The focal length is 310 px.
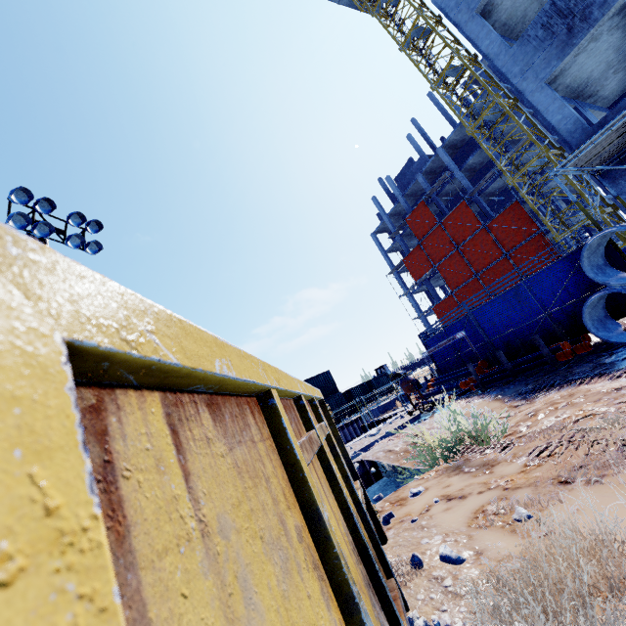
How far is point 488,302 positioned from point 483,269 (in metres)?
29.2

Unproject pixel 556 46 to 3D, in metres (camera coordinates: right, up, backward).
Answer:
(7.64, 8.38, -9.84)

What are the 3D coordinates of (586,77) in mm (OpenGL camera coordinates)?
(10420, 8966, -11930)

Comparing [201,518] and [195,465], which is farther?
[195,465]

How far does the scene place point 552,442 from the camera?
3.91 metres

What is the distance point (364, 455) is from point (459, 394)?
4360 millimetres

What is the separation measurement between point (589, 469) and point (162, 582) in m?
4.06

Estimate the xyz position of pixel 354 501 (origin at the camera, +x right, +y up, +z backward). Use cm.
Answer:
(32, -144, -239)

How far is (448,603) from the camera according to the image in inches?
84.7

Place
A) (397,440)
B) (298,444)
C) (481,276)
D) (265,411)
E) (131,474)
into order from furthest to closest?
(481,276) → (397,440) → (298,444) → (265,411) → (131,474)

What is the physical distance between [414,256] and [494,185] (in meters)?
12.2

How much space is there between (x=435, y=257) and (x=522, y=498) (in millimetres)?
40854

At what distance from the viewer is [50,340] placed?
0.88 ft

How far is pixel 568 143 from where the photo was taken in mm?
10250

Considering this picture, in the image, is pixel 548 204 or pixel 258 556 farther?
pixel 548 204

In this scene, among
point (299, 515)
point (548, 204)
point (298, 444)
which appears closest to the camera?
point (299, 515)

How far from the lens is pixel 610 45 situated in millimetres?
10867

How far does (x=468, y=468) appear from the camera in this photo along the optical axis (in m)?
4.50

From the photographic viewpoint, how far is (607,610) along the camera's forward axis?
146cm

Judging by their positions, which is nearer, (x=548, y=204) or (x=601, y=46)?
(x=601, y=46)

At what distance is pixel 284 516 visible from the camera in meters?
0.83

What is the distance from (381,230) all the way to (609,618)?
5357 cm

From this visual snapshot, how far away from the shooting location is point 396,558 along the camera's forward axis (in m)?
2.80
